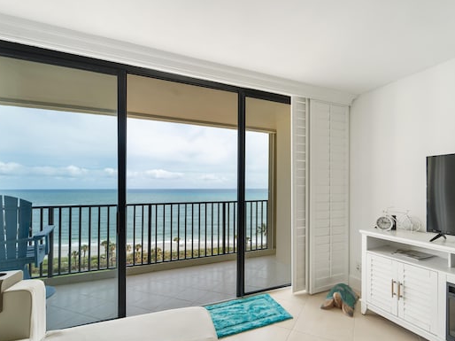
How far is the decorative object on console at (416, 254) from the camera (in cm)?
232.4
